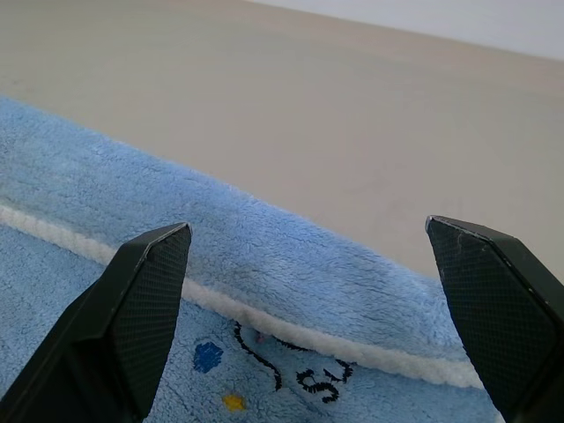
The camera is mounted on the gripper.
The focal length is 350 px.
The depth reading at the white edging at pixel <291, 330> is 12 centimetres.
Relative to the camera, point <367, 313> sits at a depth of 12 centimetres.
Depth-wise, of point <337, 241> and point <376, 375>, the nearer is point <376, 375>.
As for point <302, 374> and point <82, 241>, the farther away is point <82, 241>.
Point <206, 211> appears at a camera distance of 16 centimetres.
